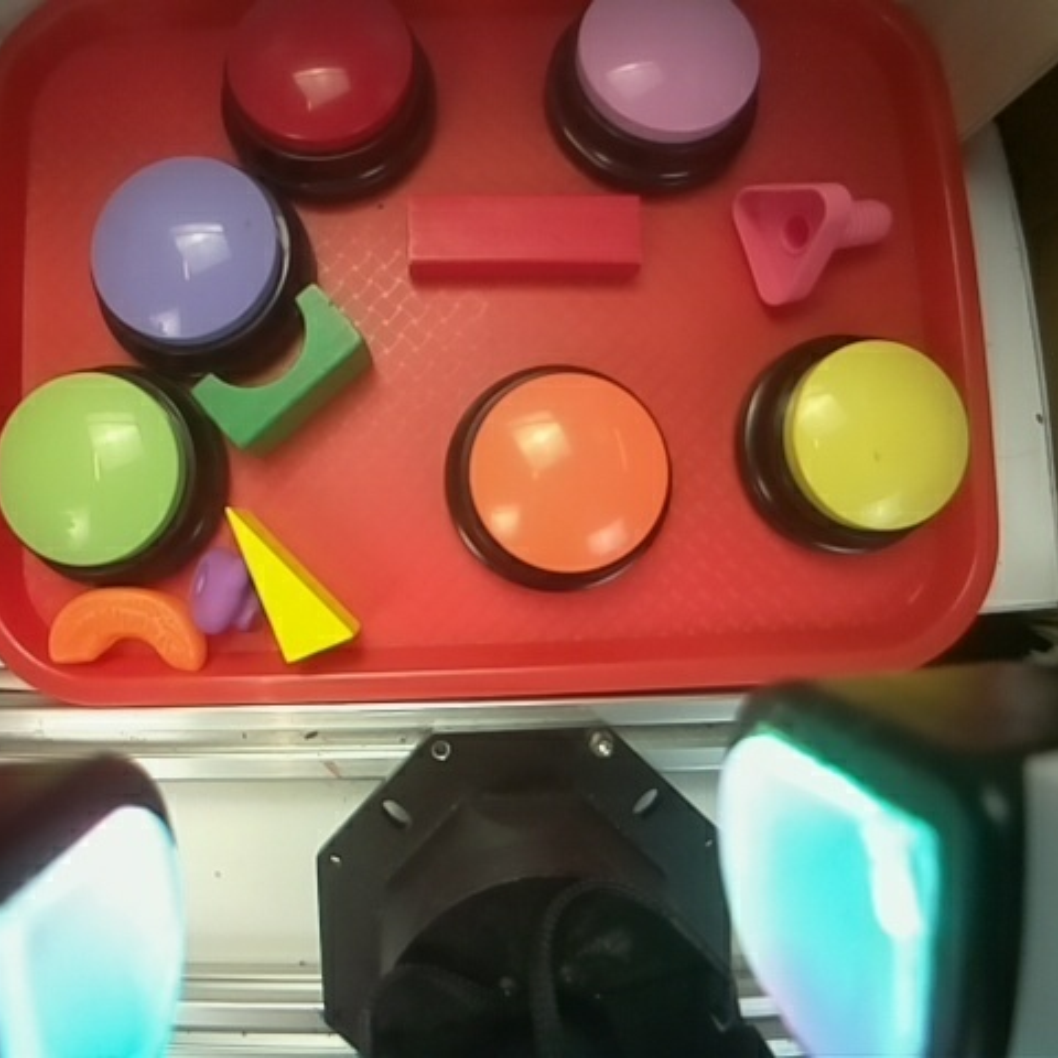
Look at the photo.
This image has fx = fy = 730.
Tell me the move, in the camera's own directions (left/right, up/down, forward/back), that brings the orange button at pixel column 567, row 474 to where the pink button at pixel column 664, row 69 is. right 4.1 cm, then up 15.7 cm, then forward 1.2 cm
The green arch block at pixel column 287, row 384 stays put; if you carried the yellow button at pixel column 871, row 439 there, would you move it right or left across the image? left
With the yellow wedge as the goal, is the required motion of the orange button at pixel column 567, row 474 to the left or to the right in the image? left
